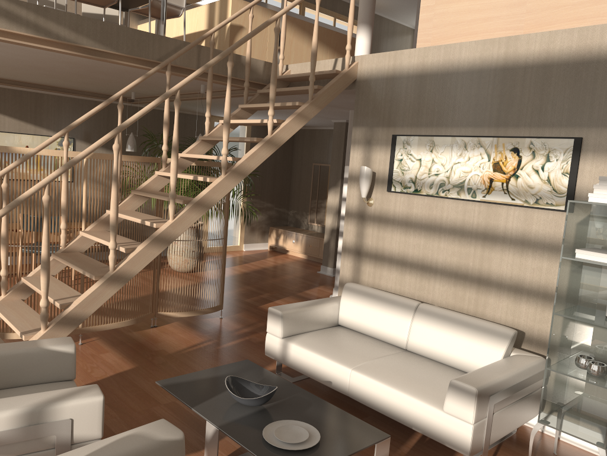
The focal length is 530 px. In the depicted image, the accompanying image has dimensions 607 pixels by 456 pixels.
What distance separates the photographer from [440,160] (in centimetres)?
416

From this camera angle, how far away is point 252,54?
6.48 m

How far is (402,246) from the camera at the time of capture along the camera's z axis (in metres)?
4.47

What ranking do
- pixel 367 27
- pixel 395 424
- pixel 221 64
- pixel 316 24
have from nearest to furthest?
pixel 395 424
pixel 316 24
pixel 221 64
pixel 367 27

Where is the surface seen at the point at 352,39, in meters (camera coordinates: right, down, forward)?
(0.72, -2.74, 7.64)

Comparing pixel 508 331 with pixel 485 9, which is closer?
pixel 508 331

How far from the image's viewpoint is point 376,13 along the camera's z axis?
11.5 metres

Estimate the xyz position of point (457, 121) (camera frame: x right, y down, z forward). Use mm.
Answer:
(1192, -821, 4058)

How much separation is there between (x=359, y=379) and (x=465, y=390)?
0.76 metres

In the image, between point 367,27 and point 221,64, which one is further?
point 367,27

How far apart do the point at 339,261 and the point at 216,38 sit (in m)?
3.16

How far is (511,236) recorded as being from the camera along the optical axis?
12.4 feet

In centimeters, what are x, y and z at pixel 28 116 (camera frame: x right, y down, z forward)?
(-372, -150, 711)

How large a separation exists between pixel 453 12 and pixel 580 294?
2.46 m

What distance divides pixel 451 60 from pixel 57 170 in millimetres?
2950

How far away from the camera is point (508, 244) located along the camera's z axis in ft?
12.4

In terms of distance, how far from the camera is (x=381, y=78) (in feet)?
15.1

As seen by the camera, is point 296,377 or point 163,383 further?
point 296,377

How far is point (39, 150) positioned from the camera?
394cm

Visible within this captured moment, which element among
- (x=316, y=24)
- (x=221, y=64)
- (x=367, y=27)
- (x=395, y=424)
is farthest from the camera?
(x=367, y=27)

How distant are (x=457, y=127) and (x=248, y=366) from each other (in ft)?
7.78

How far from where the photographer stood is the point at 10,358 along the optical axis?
2781 mm

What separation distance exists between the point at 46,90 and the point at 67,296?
15.3 ft
